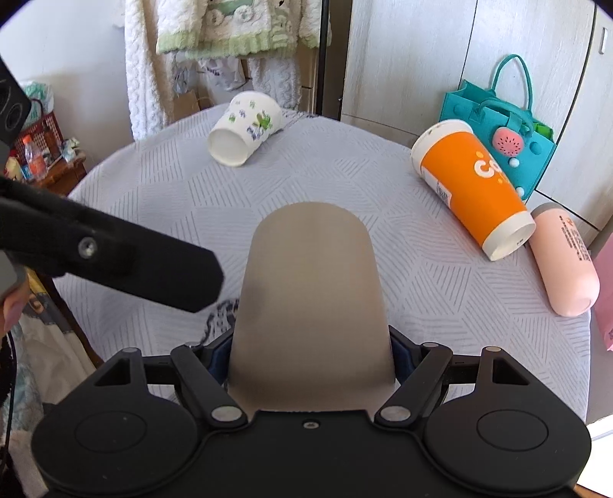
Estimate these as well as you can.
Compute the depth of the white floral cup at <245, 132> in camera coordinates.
about 26.5 centimeters
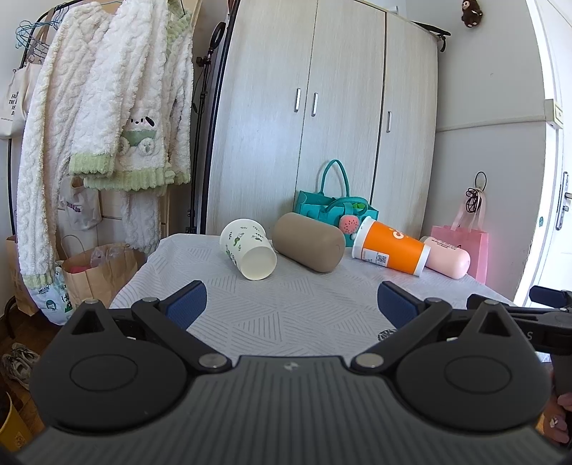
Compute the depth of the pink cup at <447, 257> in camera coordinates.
about 43.8 centimeters
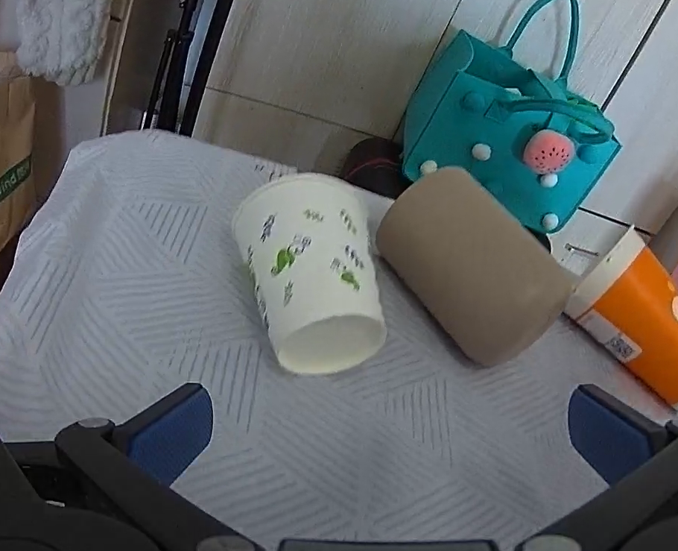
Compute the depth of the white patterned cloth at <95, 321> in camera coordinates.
about 23.5 centimeters
